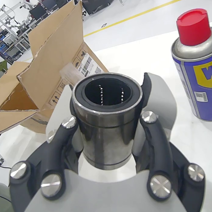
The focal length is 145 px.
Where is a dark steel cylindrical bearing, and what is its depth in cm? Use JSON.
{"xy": [106, 119], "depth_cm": 8.8}
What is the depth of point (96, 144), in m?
0.102
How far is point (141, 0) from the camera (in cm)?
288.3
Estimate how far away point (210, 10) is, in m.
1.520
